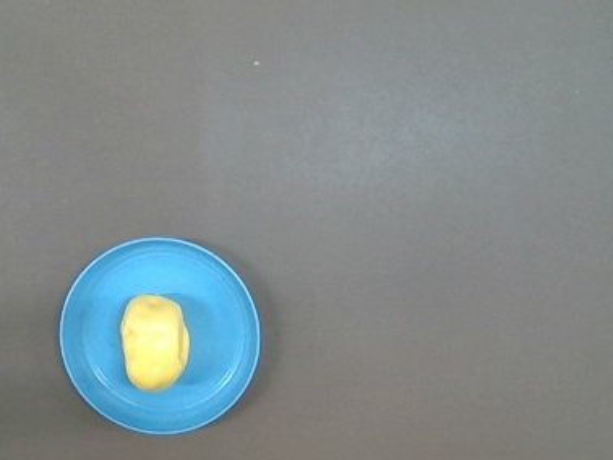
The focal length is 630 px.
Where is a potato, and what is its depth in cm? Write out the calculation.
Pixel: (153, 342)
Edge pixels: (154, 295), (154, 389)
Size in the image = 389 - 295 = 94 px
Real size ≈ 9.0 cm
Distance from the camera = focal length · real size / size in the image = 630 · 9.0 / 94 = 60.3 cm
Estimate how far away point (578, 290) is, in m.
0.632
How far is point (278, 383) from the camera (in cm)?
64.9
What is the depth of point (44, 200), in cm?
62.6
